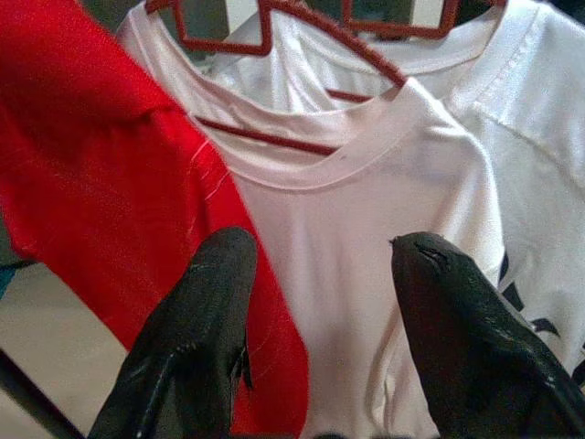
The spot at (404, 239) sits 9.6 cm from the camera.
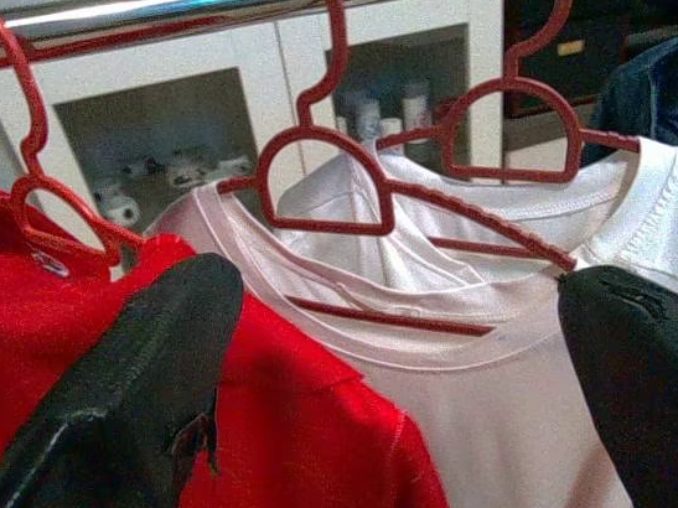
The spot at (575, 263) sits 23.1 cm from the camera.
